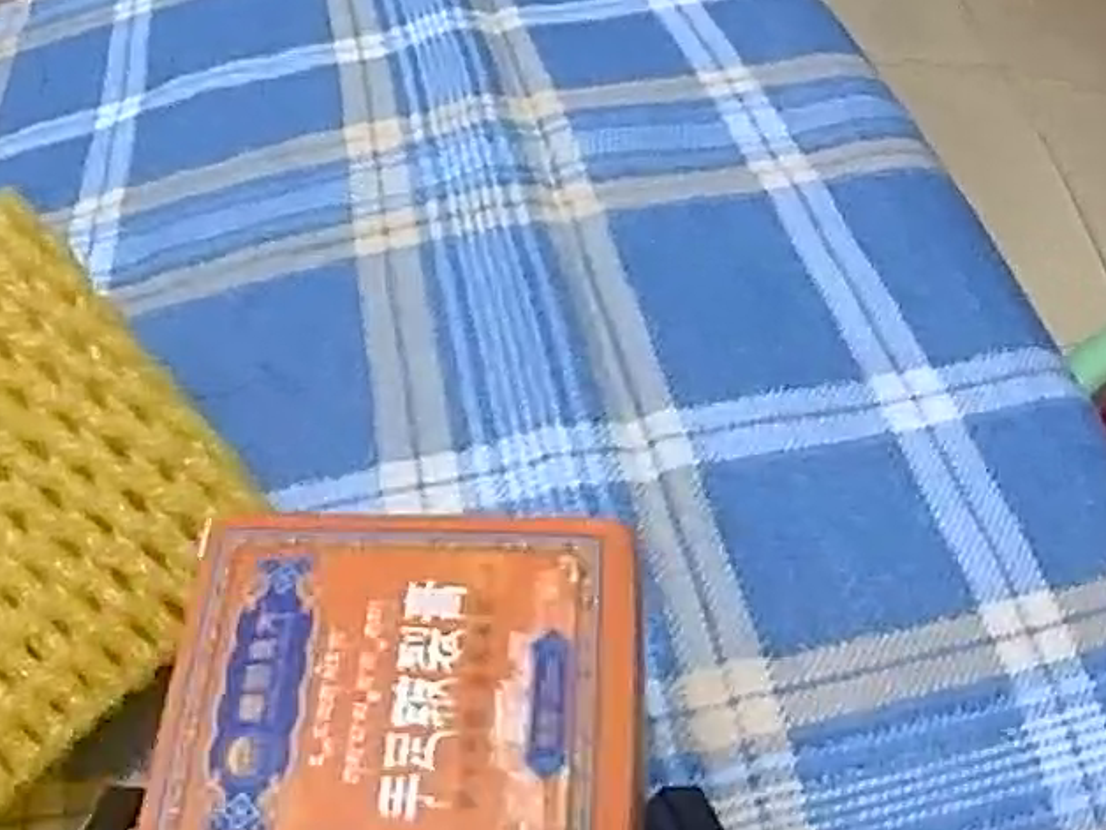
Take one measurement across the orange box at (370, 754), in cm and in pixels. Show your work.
Real span ≈ 4.8 cm
Edge pixels: (159, 742), (639, 770)
Span in pixels = √((639 - 159)² + (770 - 742)²) = 481 px
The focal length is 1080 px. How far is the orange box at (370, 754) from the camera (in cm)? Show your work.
Distance from the camera = focal length × real span / span in pixels = 1080 × 4.8 / 481 = 10.8 cm
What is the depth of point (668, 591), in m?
0.156
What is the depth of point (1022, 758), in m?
0.129
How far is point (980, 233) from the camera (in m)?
0.191
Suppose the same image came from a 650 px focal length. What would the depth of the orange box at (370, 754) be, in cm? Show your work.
Distance from the camera = focal length × real span / span in pixels = 650 × 4.8 / 481 = 6.5 cm
